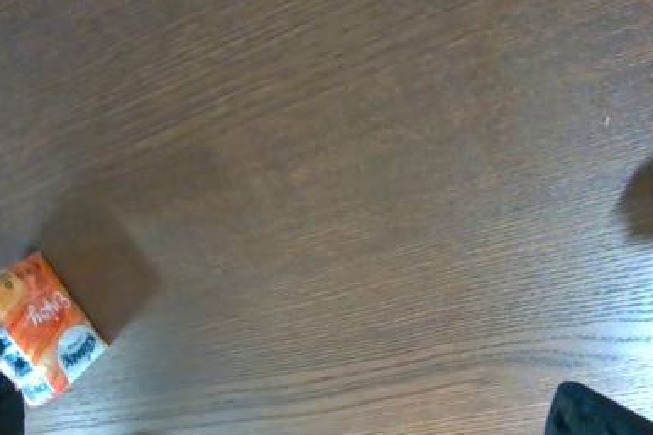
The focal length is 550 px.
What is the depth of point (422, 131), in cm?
25.7
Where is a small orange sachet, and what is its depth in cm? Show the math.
Position in the image: (19, 303)
Opposite edges: (4, 349), (72, 302)
Apparent span = √((72 - 4)² + (349 - 302)²) = 83 px
True span ≈ 4.7 cm
Distance = focal length × true span / apparent span = 550 × 4.7 / 83 = 31.1 cm
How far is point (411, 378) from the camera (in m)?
0.297
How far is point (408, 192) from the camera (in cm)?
26.8
